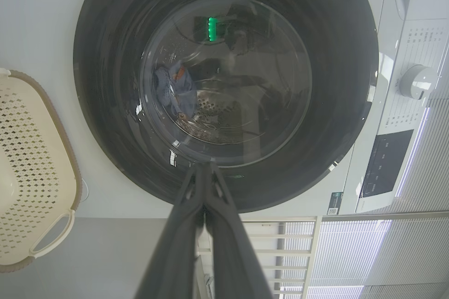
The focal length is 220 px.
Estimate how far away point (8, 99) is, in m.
0.401
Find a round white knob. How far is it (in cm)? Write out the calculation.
Location: (417, 83)
Edges: (413, 98), (423, 65)
Apparent size = √((423 - 413)² + (98 - 65)²) = 34 px
Physical size ≈ 5.5 cm
Depth = focal length × physical size / apparent size = 220 × 5.5 / 34 = 35.6 cm
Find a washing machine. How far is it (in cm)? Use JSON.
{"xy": [231, 67], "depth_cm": 39.7}
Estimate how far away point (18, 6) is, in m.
0.352
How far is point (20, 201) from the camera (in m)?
0.465
